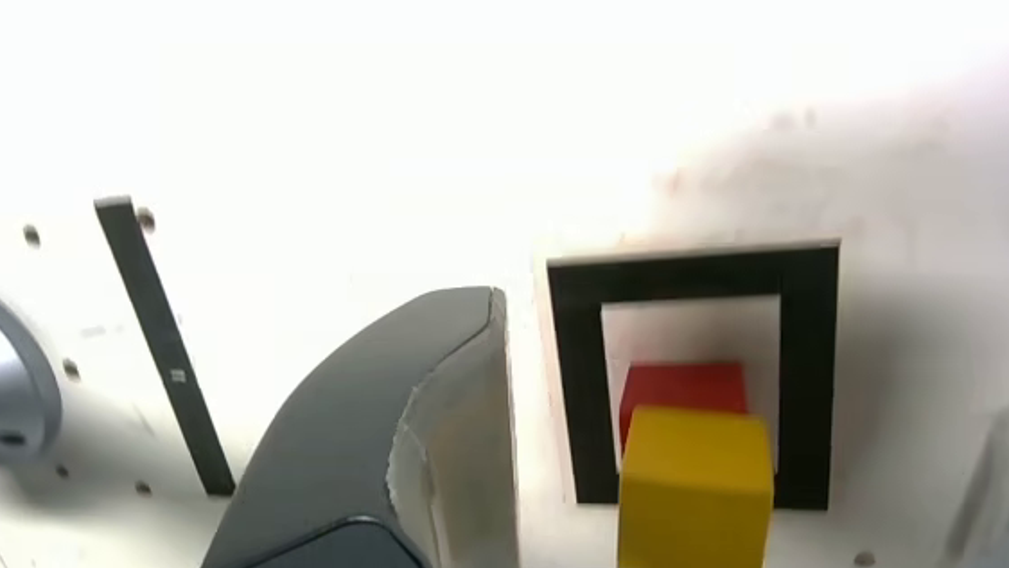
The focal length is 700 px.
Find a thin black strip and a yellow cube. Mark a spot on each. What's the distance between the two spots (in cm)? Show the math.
Thin black strip: pixel (162, 342), depth ≈ 31.8 cm
Yellow cube: pixel (695, 489), depth ≈ 18.9 cm
Difference in the image plane ≈ 21.1 cm
Depth difference = 31.8 - 18.9 = 12.9 cm
Straight-line distance = √(difference in the image plane² + depth difference²) = √(21.1² + 12.9²) = 24.7 cm
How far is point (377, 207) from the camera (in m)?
0.262
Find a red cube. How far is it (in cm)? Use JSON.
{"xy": [684, 394], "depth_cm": 23.7}
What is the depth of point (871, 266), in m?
0.227
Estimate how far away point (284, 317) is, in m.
0.295
